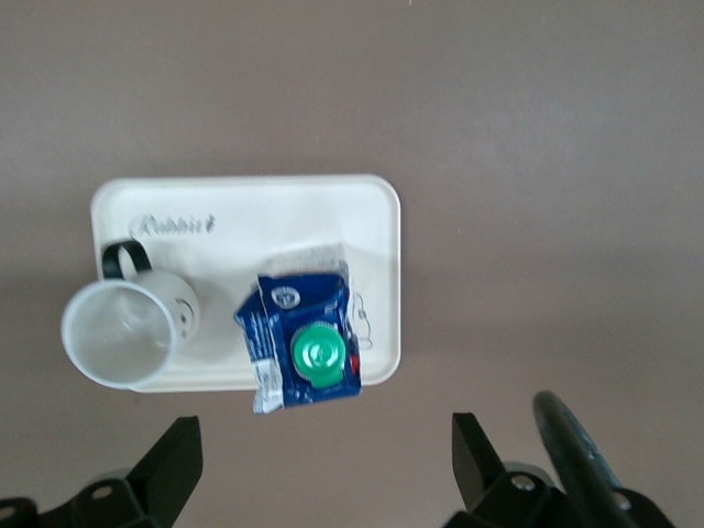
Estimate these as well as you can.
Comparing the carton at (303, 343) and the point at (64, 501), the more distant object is the point at (64, 501).
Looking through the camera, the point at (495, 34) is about 0.421 meters away.
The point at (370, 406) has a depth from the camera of 0.479 meters.
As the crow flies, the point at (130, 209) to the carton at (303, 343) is 0.282 meters.
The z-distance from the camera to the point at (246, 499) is 0.489 meters.
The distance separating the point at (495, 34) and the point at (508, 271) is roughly 0.241 meters.
